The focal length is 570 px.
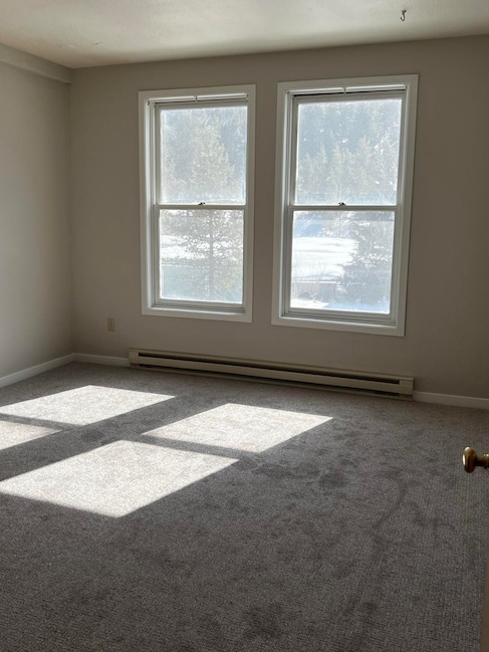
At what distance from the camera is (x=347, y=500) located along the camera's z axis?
288 cm

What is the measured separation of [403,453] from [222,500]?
1.23 meters

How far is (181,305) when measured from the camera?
5076mm

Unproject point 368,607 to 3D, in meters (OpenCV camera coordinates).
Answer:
(0.44, 1.00, 2.11)

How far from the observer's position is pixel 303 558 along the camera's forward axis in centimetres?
239

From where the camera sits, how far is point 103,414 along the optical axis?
3946mm

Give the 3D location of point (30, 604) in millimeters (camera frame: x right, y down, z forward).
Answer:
(-755, 978, 2036)

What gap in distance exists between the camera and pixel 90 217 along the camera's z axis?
5137mm

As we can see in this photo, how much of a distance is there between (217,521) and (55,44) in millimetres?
3602

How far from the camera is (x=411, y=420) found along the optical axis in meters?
4.03

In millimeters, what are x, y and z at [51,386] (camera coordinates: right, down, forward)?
(-1572, 489, 4612)

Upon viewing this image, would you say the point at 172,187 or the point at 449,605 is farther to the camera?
the point at 172,187

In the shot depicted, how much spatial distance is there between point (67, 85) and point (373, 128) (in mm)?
2743

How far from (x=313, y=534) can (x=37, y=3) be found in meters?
3.30

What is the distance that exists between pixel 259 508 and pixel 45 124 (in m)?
3.73

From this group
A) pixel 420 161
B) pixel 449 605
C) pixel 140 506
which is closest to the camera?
pixel 449 605

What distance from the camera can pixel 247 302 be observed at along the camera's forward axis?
478 centimetres

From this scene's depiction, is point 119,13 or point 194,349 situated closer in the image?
point 119,13

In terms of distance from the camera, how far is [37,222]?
481 cm

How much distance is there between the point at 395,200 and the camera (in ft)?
14.2

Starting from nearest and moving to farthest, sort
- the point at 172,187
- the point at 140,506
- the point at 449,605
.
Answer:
the point at 449,605
the point at 140,506
the point at 172,187

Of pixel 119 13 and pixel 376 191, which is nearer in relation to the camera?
pixel 119 13

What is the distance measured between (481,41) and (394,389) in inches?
100
